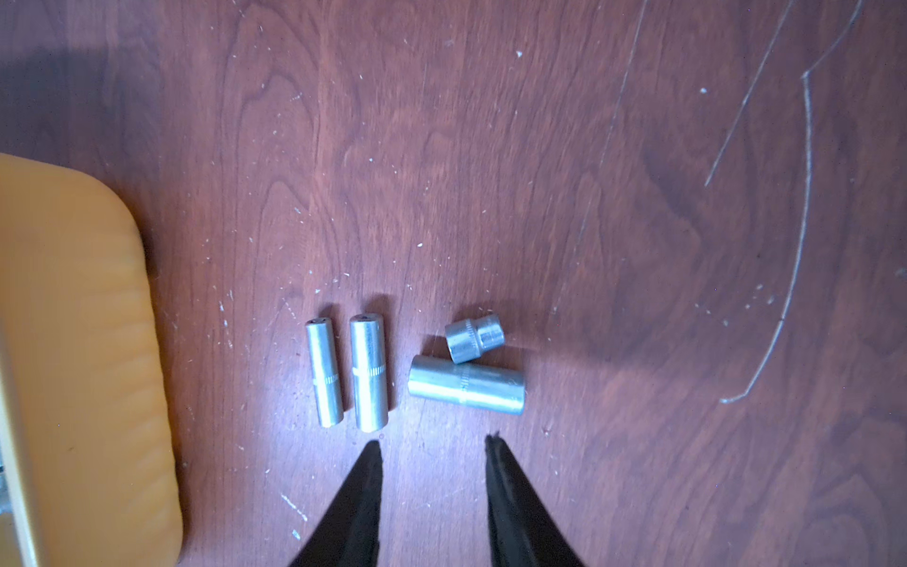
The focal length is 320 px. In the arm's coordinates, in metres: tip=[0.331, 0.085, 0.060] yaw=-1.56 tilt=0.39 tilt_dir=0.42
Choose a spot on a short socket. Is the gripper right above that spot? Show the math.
Short socket: at (474, 337)
Where the gripper would land: (457, 404)
Gap right in the image ≈ 0.006 m
Gap up in the image ≈ 0.027 m
Image right, in the arm's axes = (cos(yaw), sin(yaw)) = (cos(-1.56), sin(-1.56)) = (0.011, -1.000)
Image up, in the arm's axes = (-sin(yaw), cos(yaw)) = (1.000, 0.011)
Move = gap right × image right + gap up × image up = 0.006 × (0.011, -1.000) + 0.027 × (1.000, 0.011) = (0.027, -0.006) m
New position = tip + move = (0.331, 0.085) + (0.027, -0.006) = (0.358, 0.079) m
Distance to move = √(0.027² + (-0.006)²) = 0.028 m
Lined up (within 0.02 m)? 0.028 ≥ 0.02, so no
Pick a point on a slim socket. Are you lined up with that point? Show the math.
Slim socket: at (319, 327)
Where the gripper would land: (457, 404)
Gap right in the image ≈ -0.064 m
Gap up in the image ≈ 0.026 m
Image right, in the arm's axes = (cos(yaw), sin(yaw)) = (cos(-1.56), sin(-1.56)) = (0.011, -1.000)
Image up, in the arm's axes = (-sin(yaw), cos(yaw)) = (1.000, 0.011)
Move = gap right × image right + gap up × image up = -0.064 × (0.011, -1.000) + 0.026 × (1.000, 0.011) = (0.025, 0.064) m
New position = tip + move = (0.331, 0.085) + (0.025, 0.064) = (0.356, 0.149) m
Distance to move = √(0.025² + 0.064²) = 0.069 m
Lined up (within 0.02 m)? 0.069 ≥ 0.02, so no
